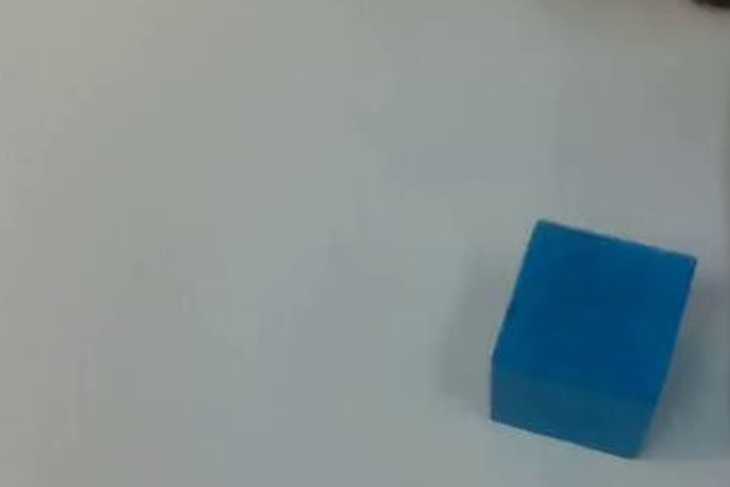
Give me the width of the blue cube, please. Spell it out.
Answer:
five centimetres
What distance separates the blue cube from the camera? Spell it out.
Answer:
thirty-five centimetres
